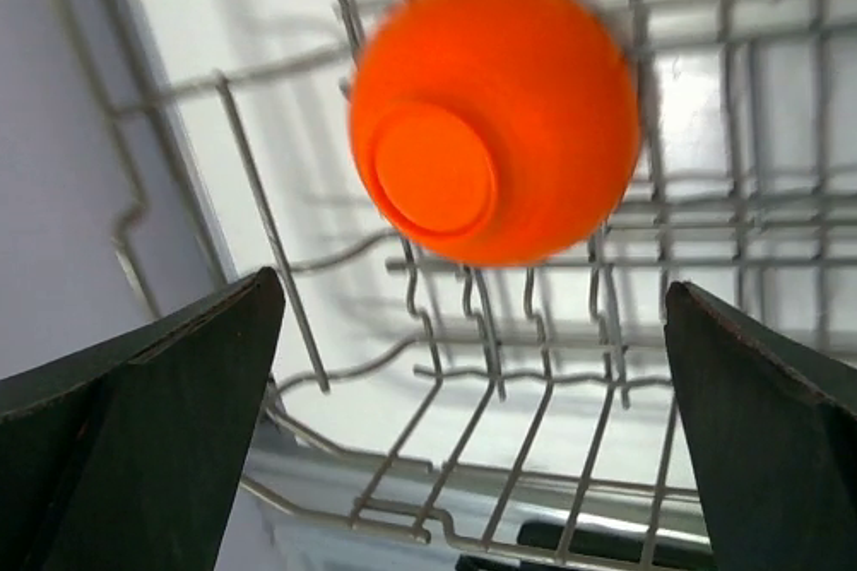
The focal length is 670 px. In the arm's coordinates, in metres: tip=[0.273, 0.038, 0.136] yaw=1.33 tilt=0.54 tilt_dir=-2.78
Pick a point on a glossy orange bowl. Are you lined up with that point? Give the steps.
Glossy orange bowl: pixel (495, 123)
Going straight down, the gripper lands at: (555, 178)
Gap right in the image ≈ -0.019 m
Gap up in the image ≈ 0.017 m
Image right, in the arm's axes = (cos(yaw), sin(yaw)) = (cos(1.33), sin(1.33)) = (0.238, 0.971)
Image up, in the arm's axes = (-sin(yaw), cos(yaw)) = (-0.971, 0.238)
Move = gap right × image right + gap up × image up = -0.019 × (0.238, 0.971) + 0.017 × (-0.971, 0.238) = (-0.021, -0.014) m
Target = tip + move = (0.273, 0.038) + (-0.021, -0.014) = (0.252, 0.024) m
Length of the move = √((-0.021)² + (-0.014)²) = 0.025 m
Lined up (within 0.02 m)? 0.025 ≥ 0.02, so no
